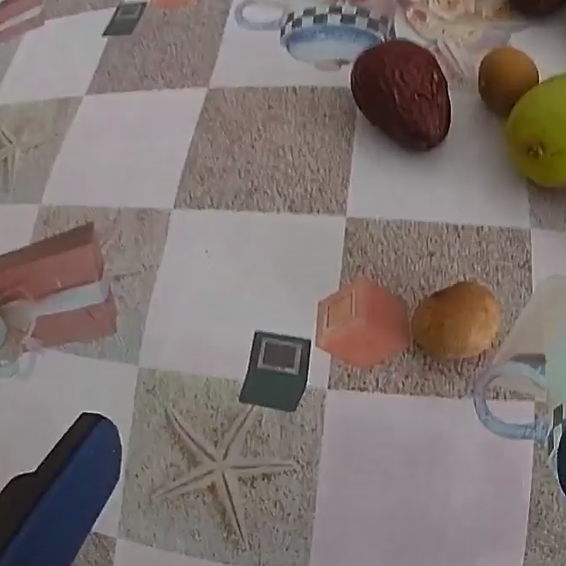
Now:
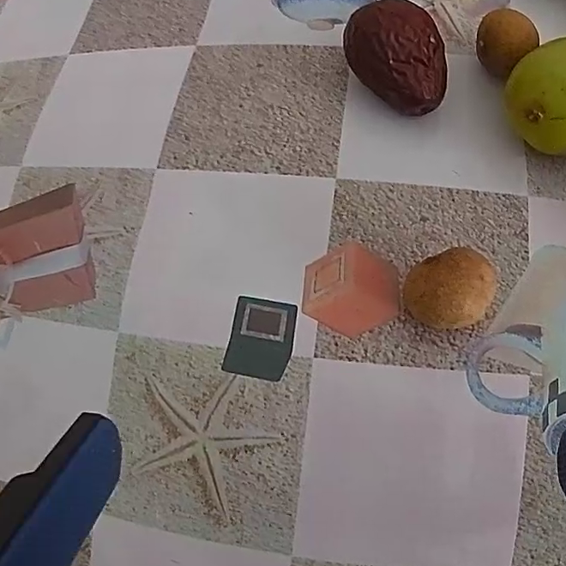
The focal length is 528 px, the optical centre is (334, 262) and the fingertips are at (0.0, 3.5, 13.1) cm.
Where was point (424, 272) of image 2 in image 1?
[431, 305]
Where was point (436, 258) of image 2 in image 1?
[442, 292]
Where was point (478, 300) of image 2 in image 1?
[483, 331]
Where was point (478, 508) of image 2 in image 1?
[486, 529]
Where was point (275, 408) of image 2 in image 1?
[291, 437]
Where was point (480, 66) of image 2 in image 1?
[482, 103]
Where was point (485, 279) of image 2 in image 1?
[490, 311]
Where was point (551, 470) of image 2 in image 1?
[557, 490]
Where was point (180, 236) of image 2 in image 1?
[197, 273]
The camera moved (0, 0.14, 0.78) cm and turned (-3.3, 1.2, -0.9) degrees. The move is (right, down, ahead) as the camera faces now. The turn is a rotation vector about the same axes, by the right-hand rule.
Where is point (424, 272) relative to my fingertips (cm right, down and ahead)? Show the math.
Match in image 1: (431, 305)
Lens distortion: small
With the camera's turn undone = (431, 305) rotated by (3.3, -1.2, 0.9) degrees = (419, 276)
Disparity in x = 419 - 424 = -5 px, too small to triangulate
Depth by eye ≈ 14.8 cm
Right of the camera = (x - centre x) × depth / focal length = (424 - 334) × 14.8 / 528 = 2.5 cm
Down from the camera = (y - centre y) × depth / focal length = (272 - 262) × 14.8 / 528 = 0.3 cm
Offset = (right, down, depth) - fingertips = (2.5, 0.3, 14.8) - (0.0, 3.5, 13.1) = (2.5, -3.2, 1.7) cm
Between the fingers? no
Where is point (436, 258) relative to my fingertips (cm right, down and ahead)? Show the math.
Match in image 1: (442, 292)
Lens distortion: small
With the camera's turn undone = (442, 292) rotated by (3.3, -1.2, 0.9) degrees = (430, 263)
Disparity in x = 430 - 436 = -6 px, too small to triangulate
Depth by eye ≈ 14.8 cm
Right of the camera = (x - centre x) × depth / focal length = (436 - 334) × 14.8 / 528 = 2.9 cm
Down from the camera = (y - centre y) × depth / focal length = (258 - 262) × 14.8 / 528 = -0.1 cm
Offset = (right, down, depth) - fingertips = (2.9, -0.1, 14.8) - (0.0, 3.5, 13.1) = (2.9, -3.6, 1.7) cm
Between the fingers? no
